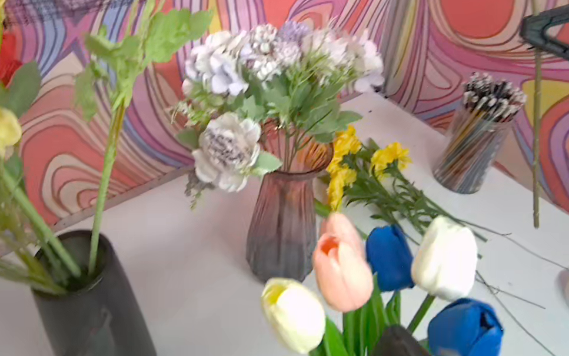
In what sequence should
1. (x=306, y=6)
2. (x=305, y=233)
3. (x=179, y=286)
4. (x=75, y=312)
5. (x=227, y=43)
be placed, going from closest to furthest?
(x=75, y=312), (x=227, y=43), (x=305, y=233), (x=179, y=286), (x=306, y=6)

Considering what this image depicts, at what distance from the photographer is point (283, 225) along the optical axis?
1.688ft

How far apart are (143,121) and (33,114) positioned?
0.173 metres

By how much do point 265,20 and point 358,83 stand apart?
0.297 m

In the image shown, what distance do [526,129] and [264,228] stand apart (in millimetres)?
572

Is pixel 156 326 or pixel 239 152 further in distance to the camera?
pixel 156 326

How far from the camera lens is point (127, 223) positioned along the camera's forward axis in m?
0.635

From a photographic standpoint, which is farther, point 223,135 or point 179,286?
point 179,286

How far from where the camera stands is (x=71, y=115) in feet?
1.846

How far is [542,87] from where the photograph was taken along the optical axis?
0.742 meters

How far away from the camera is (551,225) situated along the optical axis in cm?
71.6

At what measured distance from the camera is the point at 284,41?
1.422 ft

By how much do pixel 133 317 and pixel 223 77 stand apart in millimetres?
238

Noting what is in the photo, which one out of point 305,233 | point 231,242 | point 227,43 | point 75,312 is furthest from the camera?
point 231,242

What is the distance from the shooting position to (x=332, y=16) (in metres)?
0.796

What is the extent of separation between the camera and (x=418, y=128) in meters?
0.876

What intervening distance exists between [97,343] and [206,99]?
11.67 inches

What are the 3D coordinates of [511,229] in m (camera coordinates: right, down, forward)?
(0.365, 0.074, 0.703)

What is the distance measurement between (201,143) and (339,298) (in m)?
0.181

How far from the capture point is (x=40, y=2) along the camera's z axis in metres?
0.455

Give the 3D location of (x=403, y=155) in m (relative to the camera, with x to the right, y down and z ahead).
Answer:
(0.204, -0.041, 0.713)

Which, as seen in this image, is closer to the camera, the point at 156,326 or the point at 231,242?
the point at 156,326

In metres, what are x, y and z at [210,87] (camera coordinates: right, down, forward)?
(-0.074, -0.085, 0.378)
